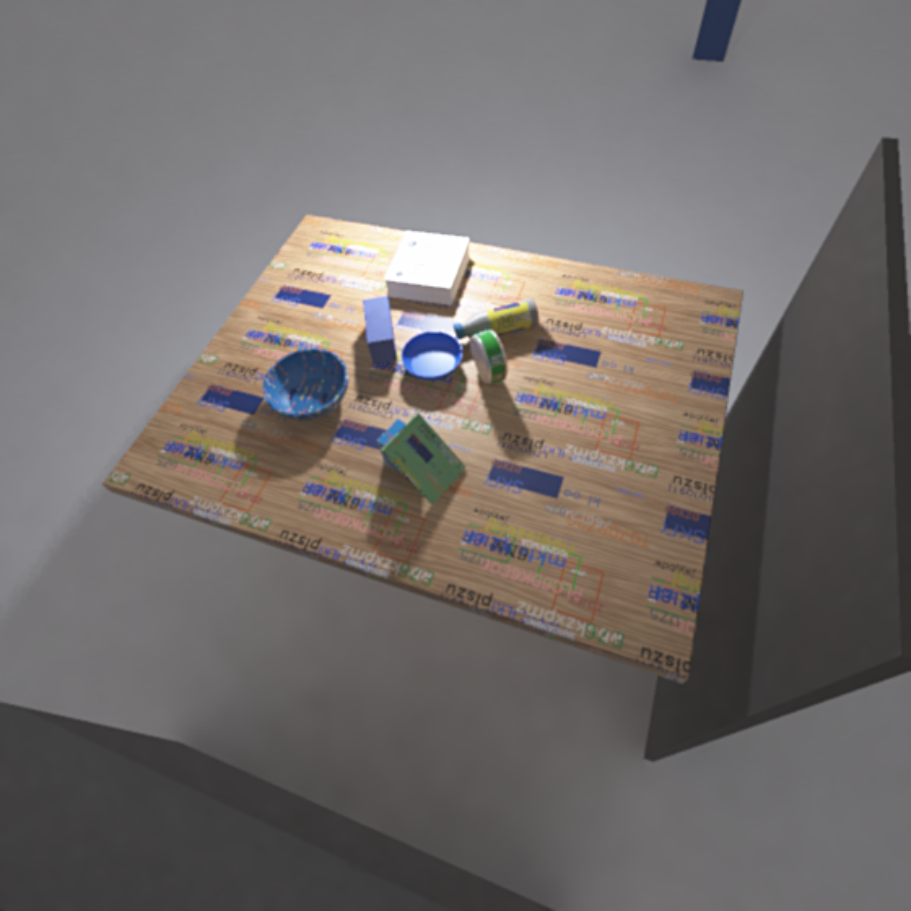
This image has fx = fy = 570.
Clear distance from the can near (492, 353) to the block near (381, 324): 13.0 centimetres
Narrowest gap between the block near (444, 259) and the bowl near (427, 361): 9.7 centimetres
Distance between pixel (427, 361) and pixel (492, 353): 14.2 centimetres
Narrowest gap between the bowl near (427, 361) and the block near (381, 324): 1.3 centimetres
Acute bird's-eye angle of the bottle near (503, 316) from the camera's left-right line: 16 degrees
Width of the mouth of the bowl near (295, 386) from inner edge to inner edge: 13.4 centimetres
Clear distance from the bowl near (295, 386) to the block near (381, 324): 4.9 centimetres
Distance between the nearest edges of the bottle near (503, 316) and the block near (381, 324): 10.6 centimetres
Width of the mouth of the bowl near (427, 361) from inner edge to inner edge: 10.2 centimetres
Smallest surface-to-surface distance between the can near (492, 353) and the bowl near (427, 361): 1.5 centimetres
